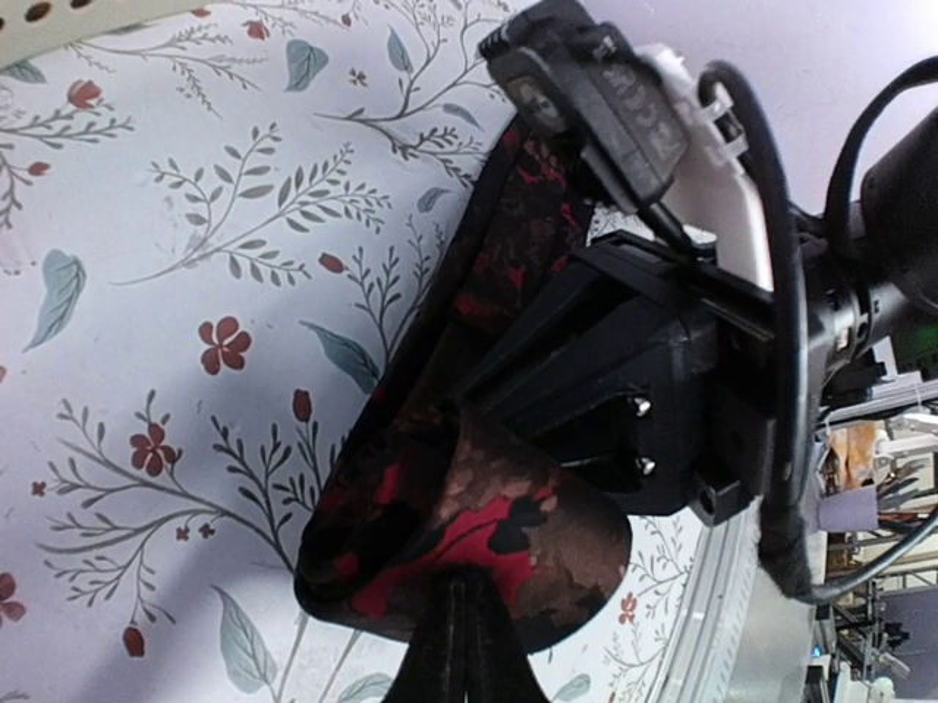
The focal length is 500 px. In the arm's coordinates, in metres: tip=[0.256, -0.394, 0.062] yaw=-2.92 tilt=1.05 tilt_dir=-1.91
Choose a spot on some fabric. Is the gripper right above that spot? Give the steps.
Fabric: at (431, 491)
Going straight down, the gripper lands at: (333, 574)
Offset right in the image ≈ -0.010 m, ignoring height (the point only appears right of the landing spot because of the viewpoint)
Offset up in the image ≈ 0.022 m
Image right, in the arm's axes = (cos(yaw), sin(yaw)) = (cos(-2.92), sin(-2.92)) = (-0.976, -0.220)
Image up, in the arm's axes = (-sin(yaw), cos(yaw)) = (0.220, -0.976)
Move = offset right · image right + offset up · image up = -0.010 · (-0.976, -0.220) + 0.022 · (0.220, -0.976) = (0.015, -0.019) m
Target = tip + move = (0.256, -0.394) + (0.015, -0.019) = (0.271, -0.413) m
Distance to move = √(0.015² + (-0.019)²) = 0.024 m
Lined up (within 0.02 m)? 0.024 ≥ 0.02, so no
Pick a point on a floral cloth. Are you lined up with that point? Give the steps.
Floral cloth: at (236, 179)
Going straight down, the gripper lands at: (333, 574)
Offset right in the image ≈ -0.049 m
Offset up in the image ≈ 0.116 m
Image right, in the arm's axes = (cos(yaw), sin(yaw)) = (cos(-2.92), sin(-2.92)) = (-0.976, -0.220)
Image up, in the arm's axes = (-sin(yaw), cos(yaw)) = (0.220, -0.976)
Move = offset right · image right + offset up · image up = -0.049 · (-0.976, -0.220) + 0.116 · (0.220, -0.976) = (0.073, -0.102) m
Target = tip + move = (0.256, -0.394) + (0.073, -0.102) = (0.329, -0.496) m
Distance to move = √(0.073² + (-0.102)²) = 0.125 m
Lined up (within 0.02 m)? 0.125 ≥ 0.02, so no
